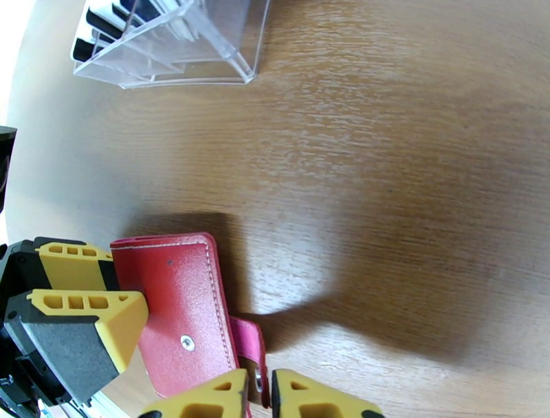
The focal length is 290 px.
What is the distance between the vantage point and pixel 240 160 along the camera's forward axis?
0.391 ft

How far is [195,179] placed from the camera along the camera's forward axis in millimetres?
132

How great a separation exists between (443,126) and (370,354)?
94 millimetres

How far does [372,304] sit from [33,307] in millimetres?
141

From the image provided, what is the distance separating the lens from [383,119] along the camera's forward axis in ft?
0.299

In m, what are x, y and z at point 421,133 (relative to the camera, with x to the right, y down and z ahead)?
(0.052, -0.032, 0.086)

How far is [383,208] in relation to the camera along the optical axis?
98 millimetres

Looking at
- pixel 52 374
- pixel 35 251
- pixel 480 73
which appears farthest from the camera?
pixel 35 251

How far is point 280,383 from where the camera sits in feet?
0.250

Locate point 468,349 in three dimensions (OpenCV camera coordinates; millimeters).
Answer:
(82, 51, 89)

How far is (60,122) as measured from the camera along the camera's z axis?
0.634 feet

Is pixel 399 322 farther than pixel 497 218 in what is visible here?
Yes

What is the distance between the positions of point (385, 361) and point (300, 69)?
12.5 centimetres

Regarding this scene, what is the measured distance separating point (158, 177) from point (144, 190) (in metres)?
0.014

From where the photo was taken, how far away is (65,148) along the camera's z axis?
0.192 metres

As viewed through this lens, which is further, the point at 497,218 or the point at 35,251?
the point at 35,251

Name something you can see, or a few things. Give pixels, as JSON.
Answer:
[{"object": "clear stand", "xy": [206, 45]}]

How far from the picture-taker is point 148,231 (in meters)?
0.154
